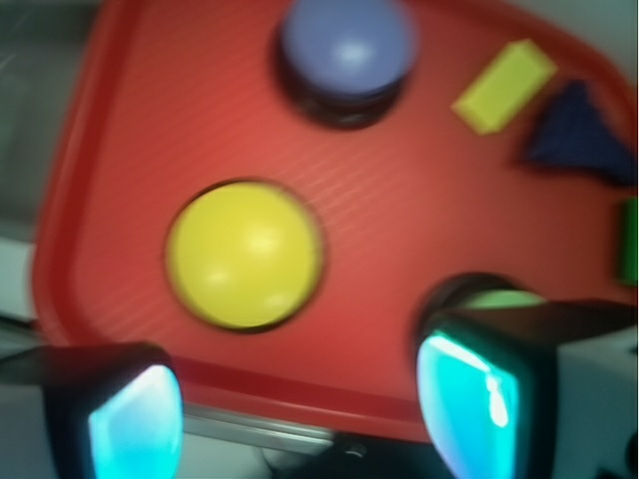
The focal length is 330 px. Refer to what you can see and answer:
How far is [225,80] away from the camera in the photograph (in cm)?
20.9

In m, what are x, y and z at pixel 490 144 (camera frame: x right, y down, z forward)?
(0.130, -0.070, 0.223)

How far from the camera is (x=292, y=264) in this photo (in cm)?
17.1

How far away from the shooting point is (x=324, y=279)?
0.673 ft

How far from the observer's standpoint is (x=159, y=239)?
0.651ft

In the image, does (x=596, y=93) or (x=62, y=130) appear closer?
(x=62, y=130)

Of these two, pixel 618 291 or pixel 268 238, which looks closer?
pixel 268 238

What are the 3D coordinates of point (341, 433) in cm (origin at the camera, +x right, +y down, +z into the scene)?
(2.3, 11.1, 18.9)

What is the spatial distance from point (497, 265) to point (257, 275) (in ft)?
0.530

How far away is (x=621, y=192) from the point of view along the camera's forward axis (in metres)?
0.231

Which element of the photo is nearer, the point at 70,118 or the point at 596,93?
the point at 70,118

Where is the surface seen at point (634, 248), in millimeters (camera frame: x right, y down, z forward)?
(239, 3, 212)

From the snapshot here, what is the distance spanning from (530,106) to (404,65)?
0.113 m

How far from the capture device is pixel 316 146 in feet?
0.692

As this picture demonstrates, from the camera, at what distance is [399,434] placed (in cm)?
18.7

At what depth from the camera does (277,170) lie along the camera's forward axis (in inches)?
8.18

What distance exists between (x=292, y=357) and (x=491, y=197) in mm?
170

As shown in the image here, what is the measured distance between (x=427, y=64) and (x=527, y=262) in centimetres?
15.4

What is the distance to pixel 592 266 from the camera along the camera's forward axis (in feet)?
0.735

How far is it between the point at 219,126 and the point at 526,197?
0.214 metres

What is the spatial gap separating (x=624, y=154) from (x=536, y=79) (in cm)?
9.2
